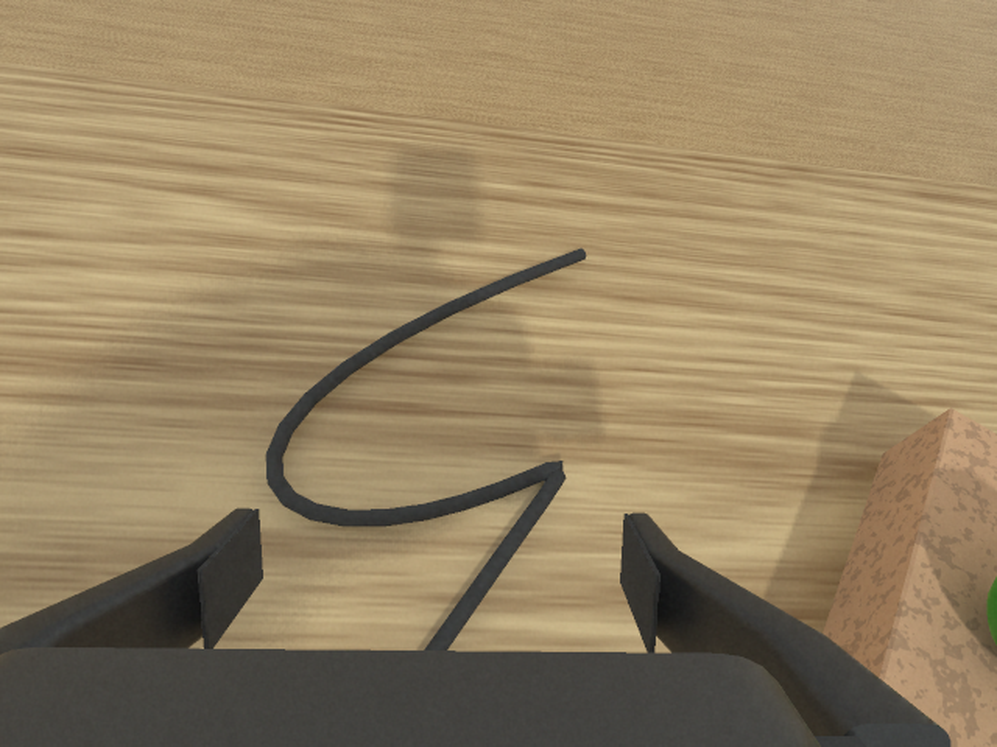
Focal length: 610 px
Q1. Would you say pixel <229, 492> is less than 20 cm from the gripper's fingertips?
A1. Yes

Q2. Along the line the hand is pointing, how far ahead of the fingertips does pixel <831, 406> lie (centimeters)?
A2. 11.8 cm

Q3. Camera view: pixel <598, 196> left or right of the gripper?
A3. Right

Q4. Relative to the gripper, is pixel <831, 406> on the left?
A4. No

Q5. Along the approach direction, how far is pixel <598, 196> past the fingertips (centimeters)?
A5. 19.1 cm

